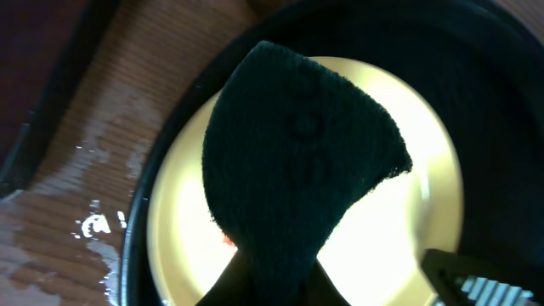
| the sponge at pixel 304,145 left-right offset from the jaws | right by 0.4 inches |
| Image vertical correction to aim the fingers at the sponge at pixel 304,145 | up |
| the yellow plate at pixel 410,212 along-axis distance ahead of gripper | 3.7 inches |
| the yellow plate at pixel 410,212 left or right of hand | right |
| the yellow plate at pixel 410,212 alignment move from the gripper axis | right by 4.0 inches, then down by 2.2 inches |
